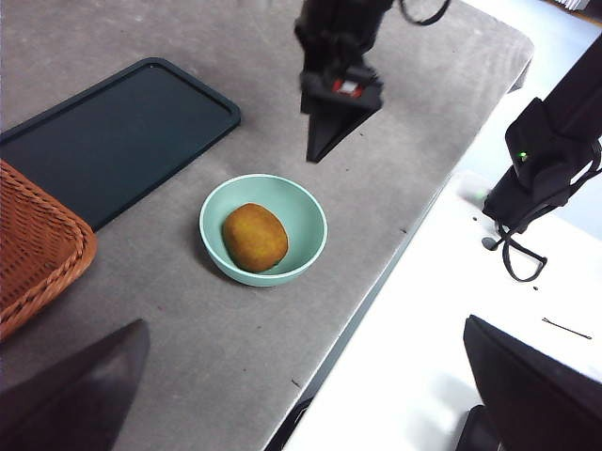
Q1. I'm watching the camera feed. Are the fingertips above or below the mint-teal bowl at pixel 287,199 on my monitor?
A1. Below.

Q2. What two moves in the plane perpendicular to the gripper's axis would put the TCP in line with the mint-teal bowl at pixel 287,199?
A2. Left: 2.3 cm; down: 6.2 cm.

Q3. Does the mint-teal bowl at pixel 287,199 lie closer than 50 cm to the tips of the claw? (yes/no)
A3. Yes.

